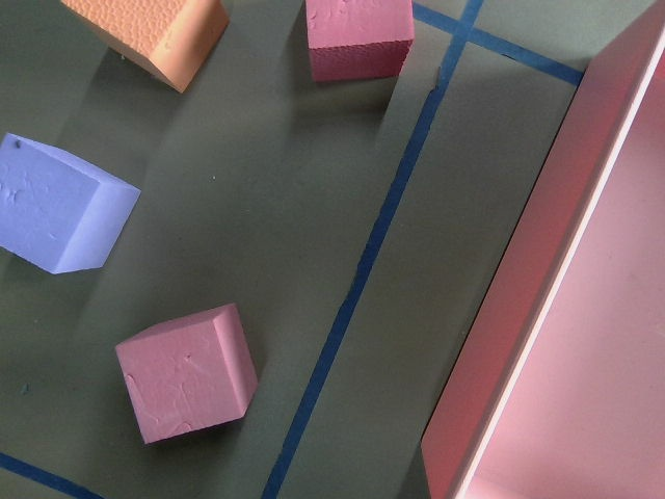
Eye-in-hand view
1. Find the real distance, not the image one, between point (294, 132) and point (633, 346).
around 0.275 m
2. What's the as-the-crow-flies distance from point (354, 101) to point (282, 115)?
around 0.051 m
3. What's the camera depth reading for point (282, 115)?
around 0.328 m
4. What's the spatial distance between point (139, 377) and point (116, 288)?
around 0.083 m
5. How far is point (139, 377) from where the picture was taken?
around 0.275 m
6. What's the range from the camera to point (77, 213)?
around 0.273 m
